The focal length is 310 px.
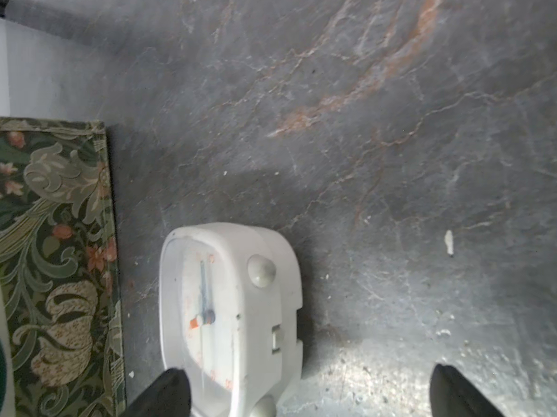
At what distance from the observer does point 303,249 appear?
6.67 inches

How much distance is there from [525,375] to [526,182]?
64 mm

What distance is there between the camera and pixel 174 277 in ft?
0.60

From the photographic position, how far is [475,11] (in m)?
0.11

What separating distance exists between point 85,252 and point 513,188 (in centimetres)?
33.8

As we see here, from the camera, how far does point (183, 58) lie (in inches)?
9.44

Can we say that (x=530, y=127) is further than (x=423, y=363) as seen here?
No

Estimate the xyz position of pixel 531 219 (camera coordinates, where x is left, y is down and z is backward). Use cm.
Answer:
(-8.8, 0.4, -10.0)

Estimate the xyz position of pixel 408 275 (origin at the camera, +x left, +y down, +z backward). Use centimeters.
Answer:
(-5.7, 2.7, -13.0)

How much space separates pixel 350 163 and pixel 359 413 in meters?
0.11

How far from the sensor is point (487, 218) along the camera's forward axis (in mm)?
109

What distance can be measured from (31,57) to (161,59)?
0.40 metres

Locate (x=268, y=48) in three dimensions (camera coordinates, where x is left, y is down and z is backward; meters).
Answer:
(0.005, -0.087, -0.181)

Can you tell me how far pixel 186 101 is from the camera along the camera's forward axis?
0.786ft

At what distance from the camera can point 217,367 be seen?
0.554ft

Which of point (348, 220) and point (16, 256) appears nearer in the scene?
point (348, 220)

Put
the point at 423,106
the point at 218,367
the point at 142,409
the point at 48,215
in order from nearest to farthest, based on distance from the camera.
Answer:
1. the point at 142,409
2. the point at 423,106
3. the point at 218,367
4. the point at 48,215

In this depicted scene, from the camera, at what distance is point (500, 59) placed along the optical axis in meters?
0.10

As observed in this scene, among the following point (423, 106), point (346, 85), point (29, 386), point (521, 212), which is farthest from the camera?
point (29, 386)

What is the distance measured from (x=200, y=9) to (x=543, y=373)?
265 mm

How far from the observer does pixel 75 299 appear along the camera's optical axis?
296mm

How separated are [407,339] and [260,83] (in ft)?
0.49
